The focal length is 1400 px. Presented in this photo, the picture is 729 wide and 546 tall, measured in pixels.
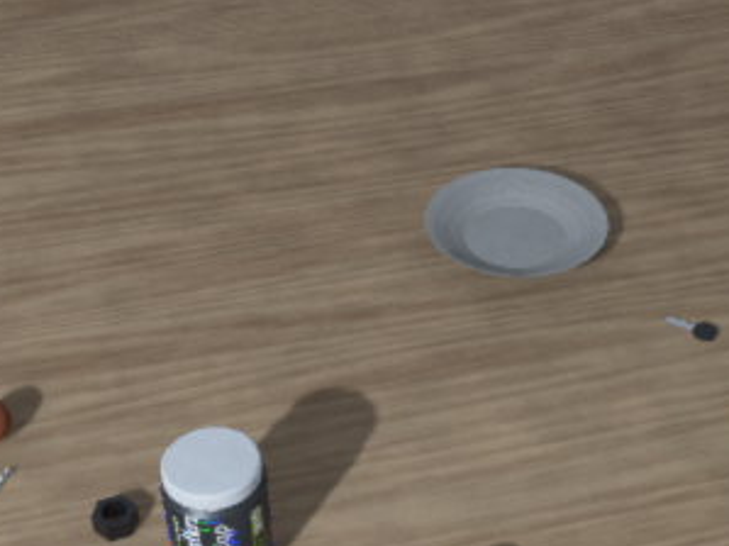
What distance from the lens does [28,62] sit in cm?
169.7

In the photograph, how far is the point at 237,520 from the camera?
1020mm

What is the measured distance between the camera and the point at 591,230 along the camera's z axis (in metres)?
1.394

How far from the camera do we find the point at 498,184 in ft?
4.788

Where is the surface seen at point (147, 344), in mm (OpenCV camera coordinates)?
(-198, 66, 1298)

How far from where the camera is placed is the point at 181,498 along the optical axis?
1010mm

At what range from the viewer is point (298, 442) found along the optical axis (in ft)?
3.919

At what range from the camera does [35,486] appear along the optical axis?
3.814 feet

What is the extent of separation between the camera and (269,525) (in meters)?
1.062

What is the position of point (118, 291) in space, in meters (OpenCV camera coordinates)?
(-0.234, 0.018, 1.360)

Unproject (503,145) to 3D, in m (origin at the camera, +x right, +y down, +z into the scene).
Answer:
(0.152, -0.139, 1.545)

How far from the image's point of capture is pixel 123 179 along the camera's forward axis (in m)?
1.506
